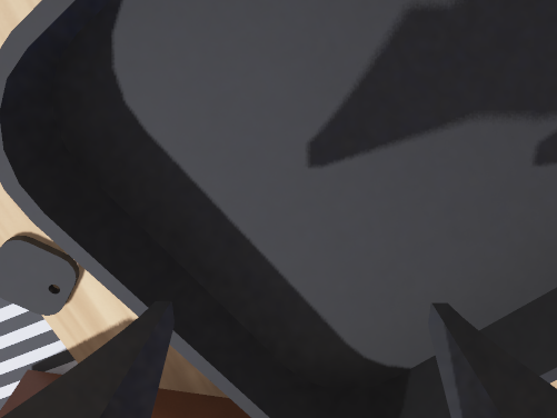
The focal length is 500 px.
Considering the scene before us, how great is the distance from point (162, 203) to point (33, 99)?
0.157ft

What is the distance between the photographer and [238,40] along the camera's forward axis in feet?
0.46

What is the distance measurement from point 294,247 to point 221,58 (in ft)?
0.21

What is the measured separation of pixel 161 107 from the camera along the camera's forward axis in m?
0.15

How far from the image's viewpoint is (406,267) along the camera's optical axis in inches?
6.68

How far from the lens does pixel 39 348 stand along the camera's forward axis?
19.6cm

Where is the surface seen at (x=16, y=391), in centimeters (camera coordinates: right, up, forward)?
(-9.6, -6.7, 18.9)

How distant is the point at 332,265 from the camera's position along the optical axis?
170 mm

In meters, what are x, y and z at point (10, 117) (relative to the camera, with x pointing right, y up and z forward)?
(-0.067, 0.023, 0.126)

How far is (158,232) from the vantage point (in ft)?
0.55

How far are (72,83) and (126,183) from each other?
3.3 centimetres

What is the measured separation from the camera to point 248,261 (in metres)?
0.17

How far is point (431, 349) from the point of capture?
0.18 metres
